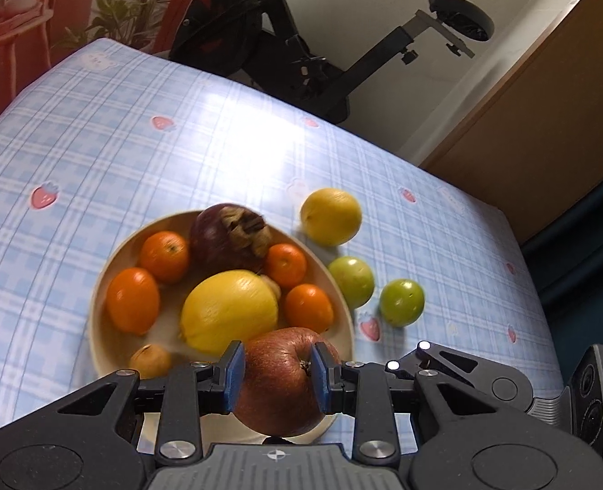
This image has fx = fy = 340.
Query: So which is further, the small brown fruit near x=151, y=360 or the worktop near x=71, y=144?
Result: The worktop sits farther back.
Query: So which is further, the point at x=148, y=460 or the wrinkled red apple near x=280, y=382?
Result: The wrinkled red apple near x=280, y=382 sits farther back.
Query: So which is further, the exercise bike near x=307, y=54 or the dark purple fruit near x=230, y=237?
Result: The exercise bike sits farther back.
Query: So which is further, the point at x=308, y=81 or the cream plate near x=101, y=307?
Result: The point at x=308, y=81 sits farther back.
Query: So which is further, the point at x=168, y=142 or the large lemon near x=230, y=309?
Result: The point at x=168, y=142 sits farther back.
